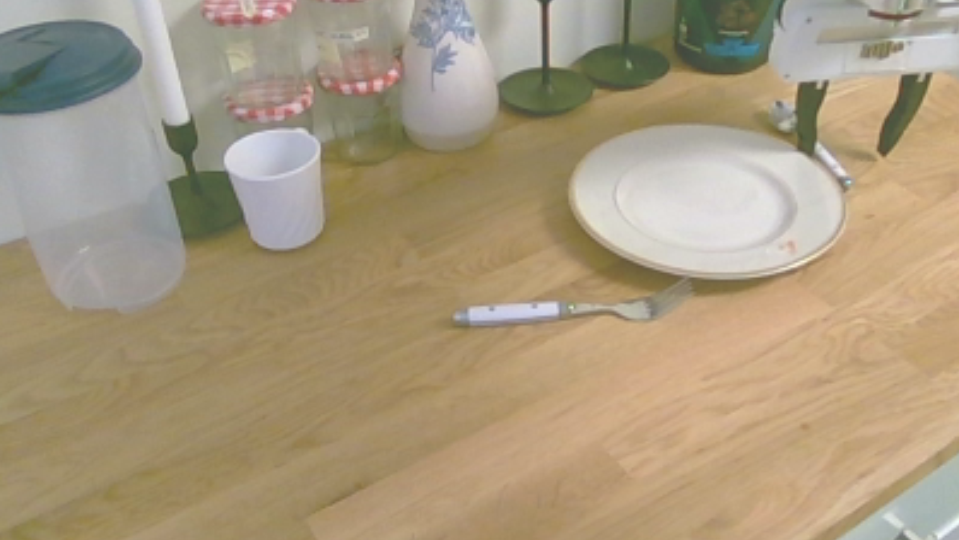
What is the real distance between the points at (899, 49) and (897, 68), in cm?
2.0
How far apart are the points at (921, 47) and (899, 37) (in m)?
0.026
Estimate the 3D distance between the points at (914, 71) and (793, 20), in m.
0.142
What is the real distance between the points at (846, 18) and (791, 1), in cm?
5.2
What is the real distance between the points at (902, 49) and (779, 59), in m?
0.118
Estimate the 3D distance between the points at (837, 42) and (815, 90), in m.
0.053
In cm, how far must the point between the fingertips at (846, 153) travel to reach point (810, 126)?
6.7
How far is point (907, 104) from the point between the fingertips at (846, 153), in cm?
7.4
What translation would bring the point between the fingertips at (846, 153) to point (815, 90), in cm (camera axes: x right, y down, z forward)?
-5.2, -5.3, -6.6
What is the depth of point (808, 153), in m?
0.937
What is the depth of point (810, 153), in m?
0.938
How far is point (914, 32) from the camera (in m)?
0.864
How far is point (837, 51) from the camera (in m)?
0.861
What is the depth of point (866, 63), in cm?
87.4
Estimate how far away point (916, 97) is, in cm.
91.6
